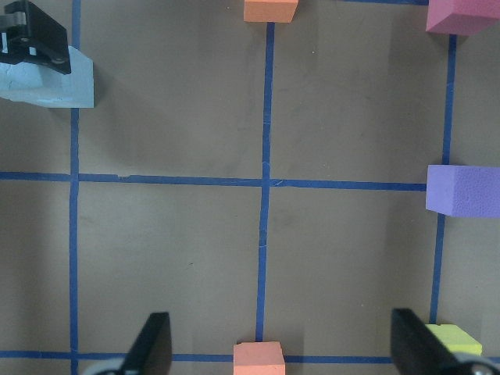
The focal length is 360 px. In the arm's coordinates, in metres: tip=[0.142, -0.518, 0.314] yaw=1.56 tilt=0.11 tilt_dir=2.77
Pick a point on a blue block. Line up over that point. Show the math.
Blue block: pixel (37, 85)
Spot straight below the gripper: (253, 228)
Error right in the picture ≈ -0.206 m
Error up in the picture ≈ 0.157 m
Picture right, in the arm's axes = (cos(yaw), sin(yaw)) = (cos(1.56), sin(1.56)) = (0.011, 1.000)
Picture up, in the arm's axes = (-sin(yaw), cos(yaw)) = (-1.000, 0.011)
Move = error right * picture right + error up * picture up = -0.206 * (0.011, 1.000) + 0.157 * (-1.000, 0.011) = (-0.159, -0.204) m
Target = tip + move = (0.142, -0.518) + (-0.159, -0.204) = (-0.017, -0.722) m
Length of the move = sqrt((-0.159)^2 + (-0.204)^2) = 0.259 m
Lined up already (within 0.02 m)? 0.259 >= 0.02, so no
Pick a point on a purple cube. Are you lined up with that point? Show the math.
Purple cube: pixel (461, 191)
Spot straight below the gripper: (253, 228)
Error right in the picture ≈ 0.239 m
Error up in the picture ≈ 0.046 m
Picture right, in the arm's axes = (cos(yaw), sin(yaw)) = (cos(1.56), sin(1.56)) = (0.011, 1.000)
Picture up, in the arm's axes = (-sin(yaw), cos(yaw)) = (-1.000, 0.011)
Move = error right * picture right + error up * picture up = 0.239 * (0.011, 1.000) + 0.046 * (-1.000, 0.011) = (-0.043, 0.240) m
Target = tip + move = (0.142, -0.518) + (-0.043, 0.240) = (0.099, -0.278) m
Length of the move = sqrt((-0.043)^2 + 0.240^2) = 0.244 m
Lined up (within 0.02 m)? 0.244 >= 0.02, so no
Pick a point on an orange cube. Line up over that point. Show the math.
Orange cube: pixel (255, 358)
Spot straight below the gripper: (253, 228)
Error right in the picture ≈ -0.001 m
Error up in the picture ≈ -0.155 m
Picture right, in the arm's axes = (cos(yaw), sin(yaw)) = (cos(1.56), sin(1.56)) = (0.011, 1.000)
Picture up, in the arm's axes = (-sin(yaw), cos(yaw)) = (-1.000, 0.011)
Move = error right * picture right + error up * picture up = -0.001 * (0.011, 1.000) + (-0.155) * (-1.000, 0.011) = (0.155, -0.003) m
Target = tip + move = (0.142, -0.518) + (0.155, -0.003) = (0.297, -0.521) m
Length of the move = sqrt(0.155^2 + (-0.003)^2) = 0.155 m
Lined up already (within 0.02 m)? 0.155 >= 0.02, so no
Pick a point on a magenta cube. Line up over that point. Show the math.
Magenta cube: pixel (462, 17)
Spot straight below the gripper: (253, 228)
Error right in the picture ≈ 0.244 m
Error up in the picture ≈ 0.246 m
Picture right, in the arm's axes = (cos(yaw), sin(yaw)) = (cos(1.56), sin(1.56)) = (0.011, 1.000)
Picture up, in the arm's axes = (-sin(yaw), cos(yaw)) = (-1.000, 0.011)
Move = error right * picture right + error up * picture up = 0.244 * (0.011, 1.000) + 0.246 * (-1.000, 0.011) = (-0.243, 0.247) m
Target = tip + move = (0.142, -0.518) + (-0.243, 0.247) = (-0.101, -0.271) m
Length of the move = sqrt((-0.243)^2 + 0.247^2) = 0.346 m
Lined up already (within 0.02 m)? 0.346 >= 0.02, so no
